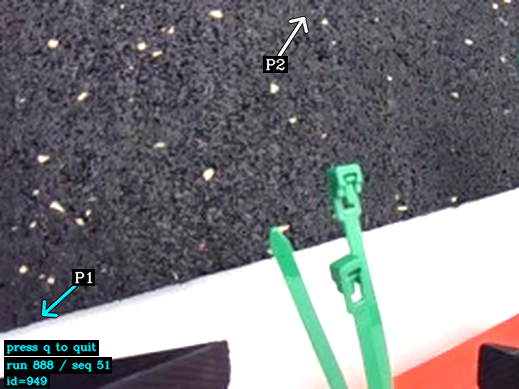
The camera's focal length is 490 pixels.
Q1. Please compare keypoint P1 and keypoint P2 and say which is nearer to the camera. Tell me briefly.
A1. Keypoint P1 is closer.

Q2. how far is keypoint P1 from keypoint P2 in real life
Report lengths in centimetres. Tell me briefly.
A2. It's about 17.0 cm.

